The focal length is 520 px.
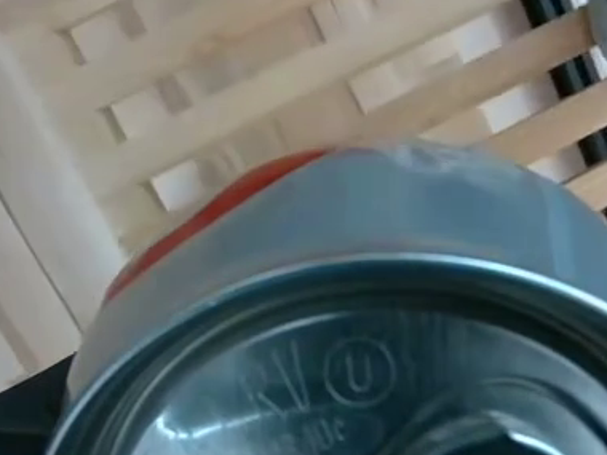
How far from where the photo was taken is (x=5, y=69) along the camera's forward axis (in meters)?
0.322

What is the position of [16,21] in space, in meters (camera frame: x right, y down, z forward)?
(-0.090, -0.065, 0.164)

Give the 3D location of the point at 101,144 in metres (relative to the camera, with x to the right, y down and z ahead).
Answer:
(-0.066, -0.027, 0.171)

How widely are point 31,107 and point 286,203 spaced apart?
32.0 centimetres

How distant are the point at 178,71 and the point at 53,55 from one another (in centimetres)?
3.9

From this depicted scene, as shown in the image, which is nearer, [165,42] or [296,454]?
[296,454]

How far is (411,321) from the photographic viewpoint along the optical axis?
0.170ft

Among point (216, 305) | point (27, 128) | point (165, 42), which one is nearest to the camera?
point (216, 305)

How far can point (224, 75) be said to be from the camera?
0.172 meters

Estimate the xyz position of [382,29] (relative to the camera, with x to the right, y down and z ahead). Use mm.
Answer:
(26, -66, 171)

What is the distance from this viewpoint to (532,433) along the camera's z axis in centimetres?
4.9

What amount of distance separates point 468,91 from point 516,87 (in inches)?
0.74

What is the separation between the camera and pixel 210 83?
172 millimetres

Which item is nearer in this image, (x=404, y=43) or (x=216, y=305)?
(x=216, y=305)

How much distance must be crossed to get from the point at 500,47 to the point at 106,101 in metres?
0.135

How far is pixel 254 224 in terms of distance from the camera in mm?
61

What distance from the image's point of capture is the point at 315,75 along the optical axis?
0.172 meters

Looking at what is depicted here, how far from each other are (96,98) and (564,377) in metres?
0.160

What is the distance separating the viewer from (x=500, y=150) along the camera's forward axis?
0.180 m

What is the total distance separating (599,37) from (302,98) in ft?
0.330

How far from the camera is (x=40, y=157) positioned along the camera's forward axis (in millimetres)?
330

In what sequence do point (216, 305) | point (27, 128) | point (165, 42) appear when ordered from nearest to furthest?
point (216, 305) → point (165, 42) → point (27, 128)

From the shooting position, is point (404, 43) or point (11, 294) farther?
point (11, 294)
